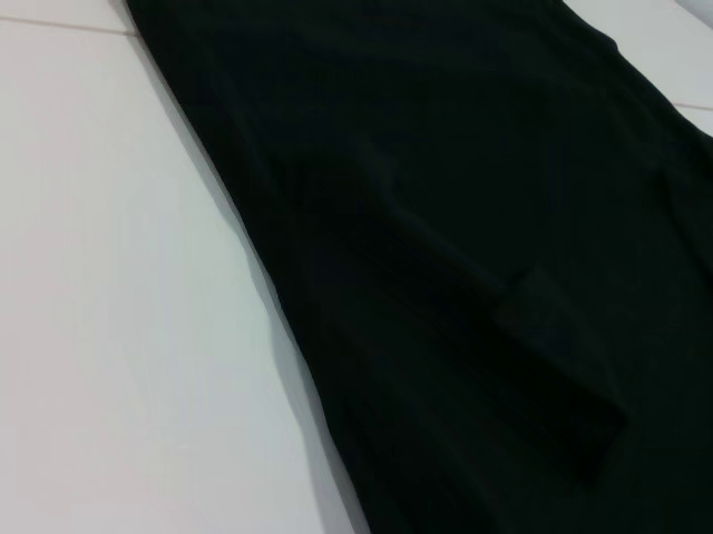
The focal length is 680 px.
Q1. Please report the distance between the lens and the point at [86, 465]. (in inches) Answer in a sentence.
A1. The point at [86, 465] lies at roughly 8 inches from the camera.

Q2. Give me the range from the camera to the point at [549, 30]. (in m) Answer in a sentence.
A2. Seen from the camera, the point at [549, 30] lies at a depth of 0.65 meters.

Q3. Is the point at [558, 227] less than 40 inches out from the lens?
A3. yes

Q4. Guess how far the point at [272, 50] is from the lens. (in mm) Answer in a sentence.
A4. The point at [272, 50] is at a depth of 424 millimeters.

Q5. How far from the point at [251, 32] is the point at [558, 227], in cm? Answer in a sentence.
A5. The distance separating the point at [558, 227] and the point at [251, 32] is roughly 23 centimeters.

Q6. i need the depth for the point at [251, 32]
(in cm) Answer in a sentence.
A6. Measured from the camera, the point at [251, 32] is 43 centimeters away.

